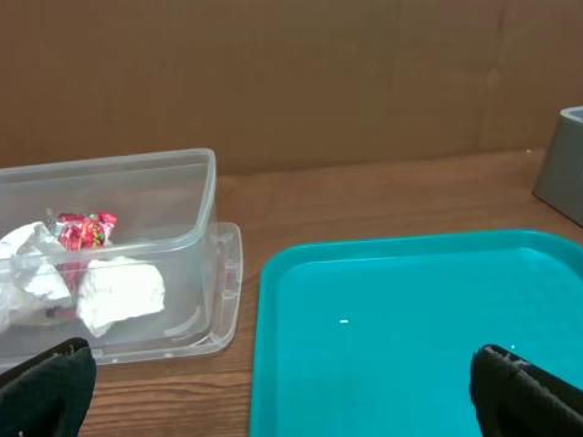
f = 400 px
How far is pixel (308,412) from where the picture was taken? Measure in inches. Pixel (308,412) sits about 10.2 in away.
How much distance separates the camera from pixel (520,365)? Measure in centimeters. 8.0 cm or so.
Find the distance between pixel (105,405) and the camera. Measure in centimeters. Somewhere near 27.5 cm.
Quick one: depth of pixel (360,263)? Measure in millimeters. Around 395 mm.
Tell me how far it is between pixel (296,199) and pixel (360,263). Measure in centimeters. ~16.4 cm
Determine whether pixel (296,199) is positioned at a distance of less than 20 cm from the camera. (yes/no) No.
